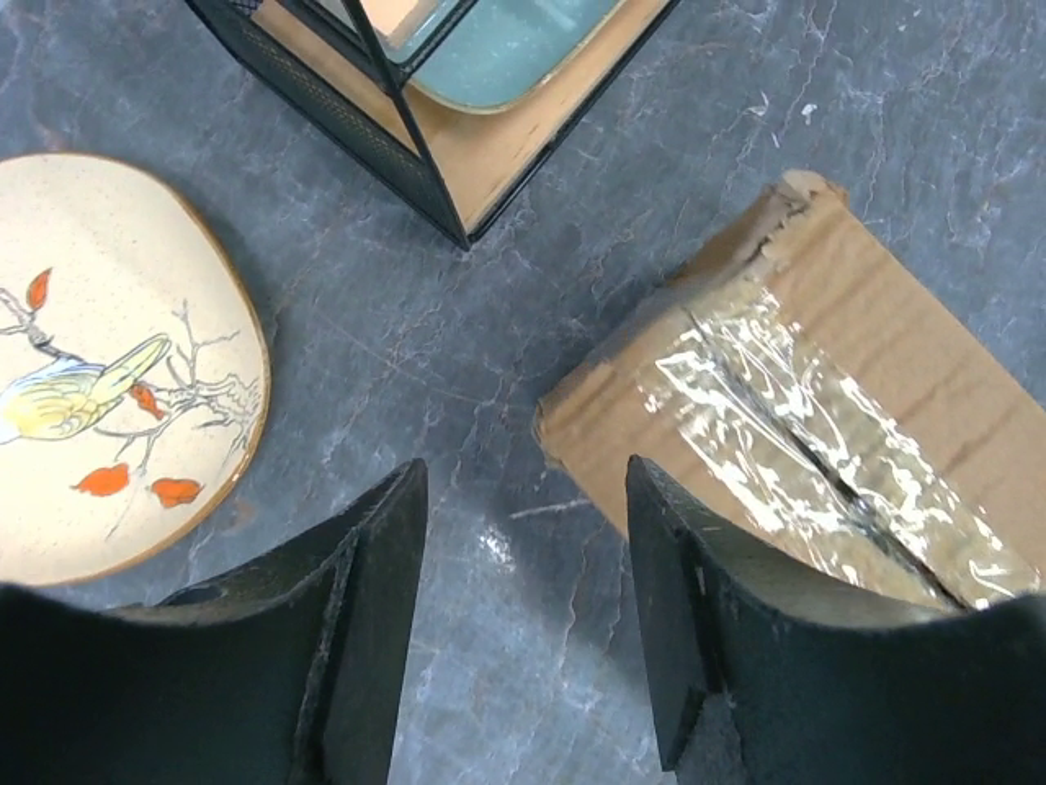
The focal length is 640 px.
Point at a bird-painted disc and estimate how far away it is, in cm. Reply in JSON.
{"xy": [100, 360], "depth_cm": 31.4}
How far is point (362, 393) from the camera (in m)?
0.322
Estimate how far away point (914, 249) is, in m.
0.321
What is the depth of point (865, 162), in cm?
32.2
